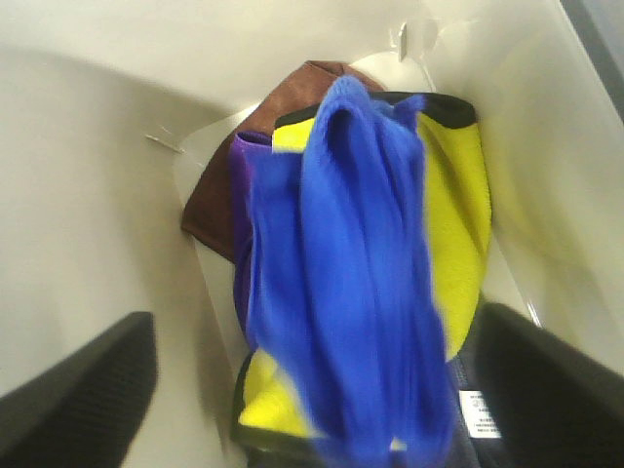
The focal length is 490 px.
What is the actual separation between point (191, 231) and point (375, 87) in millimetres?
185

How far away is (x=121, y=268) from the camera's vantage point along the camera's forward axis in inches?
12.52

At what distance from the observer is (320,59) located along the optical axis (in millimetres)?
378

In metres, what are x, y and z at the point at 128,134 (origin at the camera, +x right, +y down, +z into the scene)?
(-0.135, -0.061, 0.359)

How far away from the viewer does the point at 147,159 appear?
0.378 metres

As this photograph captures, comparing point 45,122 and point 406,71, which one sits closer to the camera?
point 45,122

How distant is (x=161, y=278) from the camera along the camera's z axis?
0.353m

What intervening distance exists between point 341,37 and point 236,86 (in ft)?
0.290

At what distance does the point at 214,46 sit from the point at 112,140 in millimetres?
97

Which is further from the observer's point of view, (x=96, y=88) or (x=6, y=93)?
(x=96, y=88)

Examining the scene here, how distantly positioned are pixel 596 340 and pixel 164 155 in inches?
13.25

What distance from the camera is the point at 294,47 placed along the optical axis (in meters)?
0.357

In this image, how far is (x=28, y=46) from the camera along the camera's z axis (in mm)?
276

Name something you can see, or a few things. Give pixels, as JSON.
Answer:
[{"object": "yellow towel", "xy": [453, 195]}]

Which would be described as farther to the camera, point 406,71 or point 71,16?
point 406,71

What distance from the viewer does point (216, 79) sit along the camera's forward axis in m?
0.367

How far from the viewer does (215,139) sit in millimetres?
408

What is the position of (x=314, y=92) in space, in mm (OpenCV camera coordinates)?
(2, -96, 376)
